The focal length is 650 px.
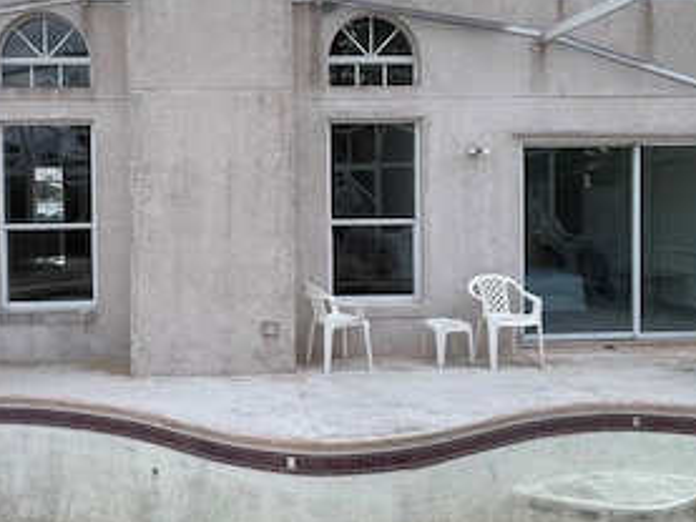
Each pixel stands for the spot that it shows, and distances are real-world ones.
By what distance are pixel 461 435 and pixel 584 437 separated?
1.01m

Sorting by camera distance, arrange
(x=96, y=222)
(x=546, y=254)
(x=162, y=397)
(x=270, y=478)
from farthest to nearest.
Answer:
(x=546, y=254)
(x=96, y=222)
(x=162, y=397)
(x=270, y=478)

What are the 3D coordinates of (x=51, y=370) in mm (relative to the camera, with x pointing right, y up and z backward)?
(-2766, -1009, -5729)

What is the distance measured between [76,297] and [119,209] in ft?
3.30

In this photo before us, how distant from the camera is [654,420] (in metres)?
5.33

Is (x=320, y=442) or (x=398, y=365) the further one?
(x=398, y=365)

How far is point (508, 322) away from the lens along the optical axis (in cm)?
627

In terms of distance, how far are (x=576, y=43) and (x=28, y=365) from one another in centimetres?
632

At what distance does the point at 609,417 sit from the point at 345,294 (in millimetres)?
2596

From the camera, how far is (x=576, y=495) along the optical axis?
4714 mm

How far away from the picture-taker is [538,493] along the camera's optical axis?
4.70 m

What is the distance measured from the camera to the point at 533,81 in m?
7.02

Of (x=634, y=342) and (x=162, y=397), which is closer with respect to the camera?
(x=162, y=397)

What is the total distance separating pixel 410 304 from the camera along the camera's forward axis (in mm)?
6862

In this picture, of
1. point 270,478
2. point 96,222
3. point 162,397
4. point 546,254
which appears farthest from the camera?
point 546,254

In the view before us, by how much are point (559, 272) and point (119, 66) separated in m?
5.03

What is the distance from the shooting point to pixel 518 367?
6470 millimetres

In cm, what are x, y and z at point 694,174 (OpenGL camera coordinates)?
(355, 96, -767)

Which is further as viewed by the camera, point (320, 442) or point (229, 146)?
point (229, 146)

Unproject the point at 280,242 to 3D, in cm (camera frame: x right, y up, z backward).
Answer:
(-66, 18, -583)

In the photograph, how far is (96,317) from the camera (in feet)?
20.4

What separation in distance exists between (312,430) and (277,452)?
0.37 metres

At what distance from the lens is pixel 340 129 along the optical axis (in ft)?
21.9
